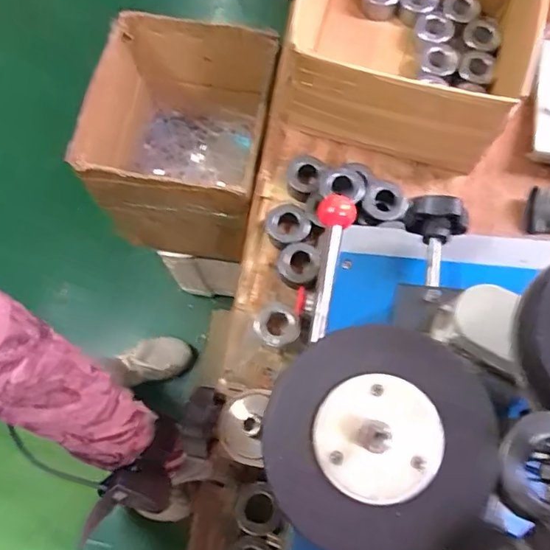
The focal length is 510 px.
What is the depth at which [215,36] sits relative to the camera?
36.58 inches

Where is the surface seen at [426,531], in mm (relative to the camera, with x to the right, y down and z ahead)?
(81, 138, 267)

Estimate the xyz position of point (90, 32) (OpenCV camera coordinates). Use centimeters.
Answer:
(-64.3, -84.5, 186.8)

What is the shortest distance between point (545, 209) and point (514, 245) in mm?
274

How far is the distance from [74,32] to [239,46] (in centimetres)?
120.3

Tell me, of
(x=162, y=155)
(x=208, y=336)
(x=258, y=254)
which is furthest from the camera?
(x=208, y=336)

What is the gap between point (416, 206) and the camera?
0.498 meters

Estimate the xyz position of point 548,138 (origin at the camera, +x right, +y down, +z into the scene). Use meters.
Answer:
(0.424, -0.212, 0.784)

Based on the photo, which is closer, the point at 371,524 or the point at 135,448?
the point at 371,524

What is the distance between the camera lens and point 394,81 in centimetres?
66.1

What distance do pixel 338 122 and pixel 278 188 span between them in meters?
0.133

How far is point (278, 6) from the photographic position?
1.885 meters

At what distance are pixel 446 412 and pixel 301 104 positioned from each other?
579 mm

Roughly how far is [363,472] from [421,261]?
31.4 centimetres

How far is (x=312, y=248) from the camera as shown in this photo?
734 millimetres

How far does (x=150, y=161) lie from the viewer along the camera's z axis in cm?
107.0

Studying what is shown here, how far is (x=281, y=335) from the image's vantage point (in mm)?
706

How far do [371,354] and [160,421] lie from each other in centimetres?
32.2

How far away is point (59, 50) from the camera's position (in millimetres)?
1840

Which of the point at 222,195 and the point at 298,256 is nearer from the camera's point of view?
the point at 298,256

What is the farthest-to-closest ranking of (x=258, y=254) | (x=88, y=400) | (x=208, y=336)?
(x=208, y=336)
(x=258, y=254)
(x=88, y=400)

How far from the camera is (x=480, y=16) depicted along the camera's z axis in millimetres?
859

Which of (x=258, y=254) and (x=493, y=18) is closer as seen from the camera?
(x=258, y=254)
